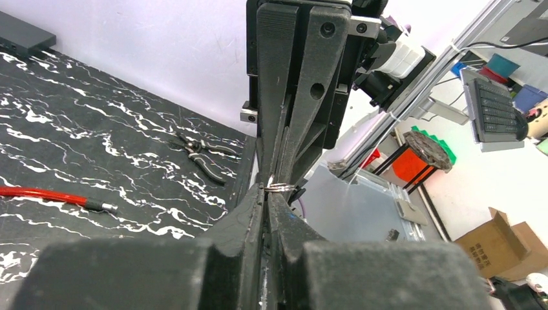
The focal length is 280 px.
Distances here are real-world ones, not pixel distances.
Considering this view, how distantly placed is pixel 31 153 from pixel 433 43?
2.855ft

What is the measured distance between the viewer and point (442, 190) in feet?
8.470

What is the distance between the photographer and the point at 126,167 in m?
0.553

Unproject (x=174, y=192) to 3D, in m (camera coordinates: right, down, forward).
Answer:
(-0.191, 0.069, 0.563)

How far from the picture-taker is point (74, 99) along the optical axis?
0.614 metres

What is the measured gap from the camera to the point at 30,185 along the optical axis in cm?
44.6

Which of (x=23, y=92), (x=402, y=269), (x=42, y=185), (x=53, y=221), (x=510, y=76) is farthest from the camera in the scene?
(x=510, y=76)

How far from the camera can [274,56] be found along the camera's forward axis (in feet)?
0.521

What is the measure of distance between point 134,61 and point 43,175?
15.59 inches

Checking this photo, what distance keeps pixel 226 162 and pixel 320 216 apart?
0.276m

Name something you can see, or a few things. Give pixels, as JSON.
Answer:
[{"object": "ring", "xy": [279, 187]}]

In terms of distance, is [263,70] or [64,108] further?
[64,108]

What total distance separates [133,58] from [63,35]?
0.179 m

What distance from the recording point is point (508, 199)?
202.8cm

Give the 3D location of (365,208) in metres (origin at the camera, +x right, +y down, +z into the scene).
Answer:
(0.287, 0.152, 0.828)

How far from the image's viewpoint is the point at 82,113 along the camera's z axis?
0.595 m

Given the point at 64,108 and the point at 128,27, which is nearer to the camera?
the point at 64,108

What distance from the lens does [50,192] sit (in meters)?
0.445
